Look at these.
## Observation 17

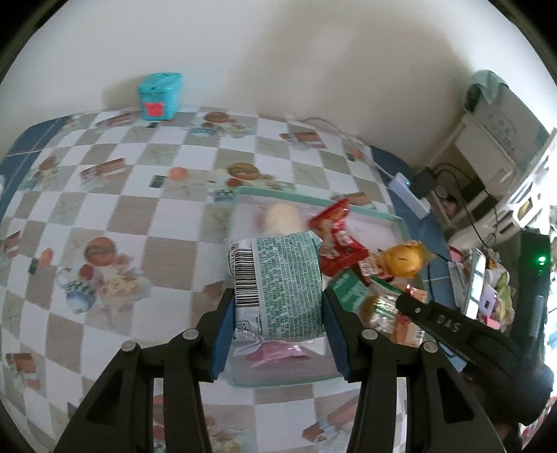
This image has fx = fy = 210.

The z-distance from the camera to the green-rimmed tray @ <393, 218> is 13 inches.
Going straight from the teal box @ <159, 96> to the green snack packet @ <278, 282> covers 16 inches.
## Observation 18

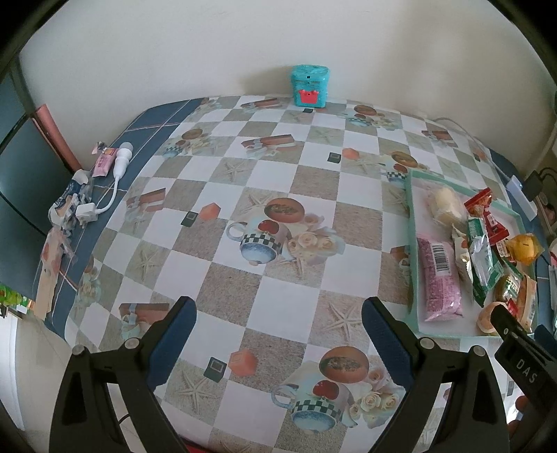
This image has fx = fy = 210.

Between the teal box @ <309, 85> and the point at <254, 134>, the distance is 6 inches.
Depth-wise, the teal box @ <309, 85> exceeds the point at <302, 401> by 7 inches.
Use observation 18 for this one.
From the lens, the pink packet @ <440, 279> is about 7 inches away.
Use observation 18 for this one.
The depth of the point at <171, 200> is 12 inches.
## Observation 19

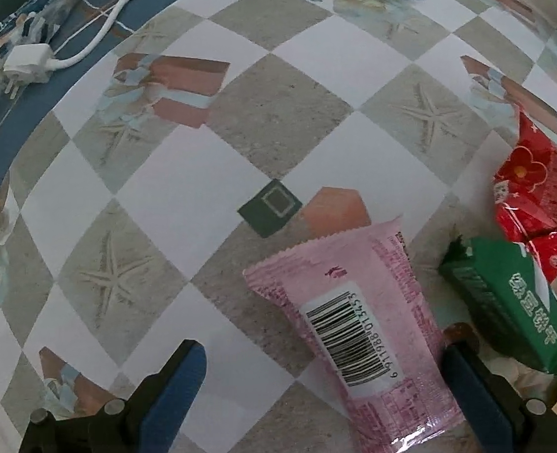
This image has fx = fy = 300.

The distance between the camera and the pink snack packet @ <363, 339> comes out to 4 inches.
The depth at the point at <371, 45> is 6 inches.
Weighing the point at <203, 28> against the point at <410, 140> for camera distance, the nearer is the point at <410, 140>.
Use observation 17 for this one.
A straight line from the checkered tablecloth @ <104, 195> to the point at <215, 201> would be 7 inches long.
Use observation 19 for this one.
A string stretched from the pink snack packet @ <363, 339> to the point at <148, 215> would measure 5 inches.
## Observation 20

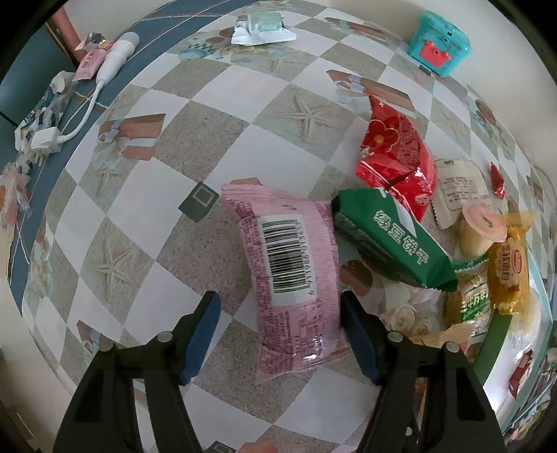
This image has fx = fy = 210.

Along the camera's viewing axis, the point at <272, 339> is 4 inches out.
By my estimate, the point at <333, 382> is 5 inches from the camera.
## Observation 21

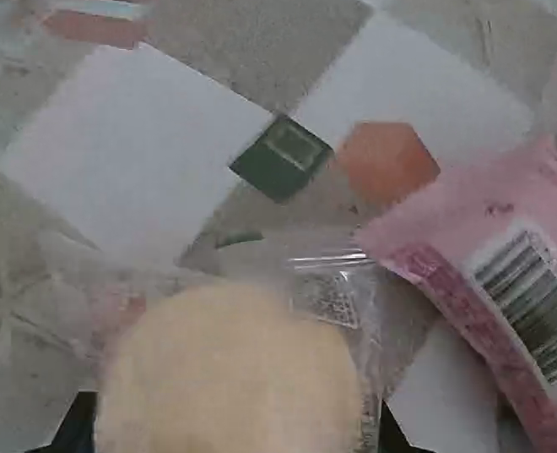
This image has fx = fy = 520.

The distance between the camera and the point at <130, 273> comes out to 5 inches.
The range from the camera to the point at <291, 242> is 5 inches.
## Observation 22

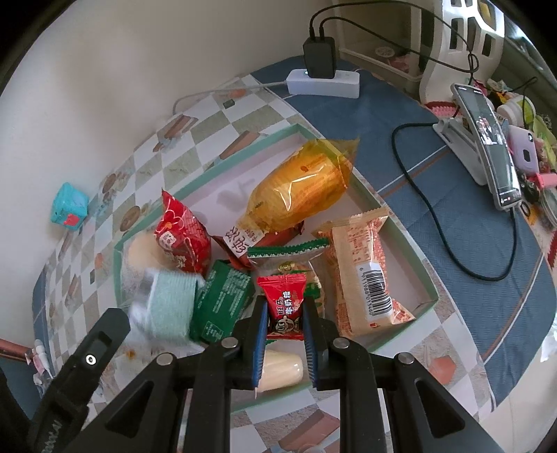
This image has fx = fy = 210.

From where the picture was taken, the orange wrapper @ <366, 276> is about 5 inches away.
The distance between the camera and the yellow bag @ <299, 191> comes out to 6 inches.
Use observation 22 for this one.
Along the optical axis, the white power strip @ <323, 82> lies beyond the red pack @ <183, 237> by 3 inches.
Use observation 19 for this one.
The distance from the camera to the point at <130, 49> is 7 inches.
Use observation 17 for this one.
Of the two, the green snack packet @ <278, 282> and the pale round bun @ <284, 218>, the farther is the pale round bun.
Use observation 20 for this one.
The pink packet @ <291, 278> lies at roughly 4 inches from the camera.
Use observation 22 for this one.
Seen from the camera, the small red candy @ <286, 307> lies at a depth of 4 inches.
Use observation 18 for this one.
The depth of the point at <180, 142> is 15 inches.
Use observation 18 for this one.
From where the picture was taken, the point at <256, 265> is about 10 inches away.
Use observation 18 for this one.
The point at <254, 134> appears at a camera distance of 15 inches.
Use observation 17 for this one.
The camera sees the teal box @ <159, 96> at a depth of 11 inches.
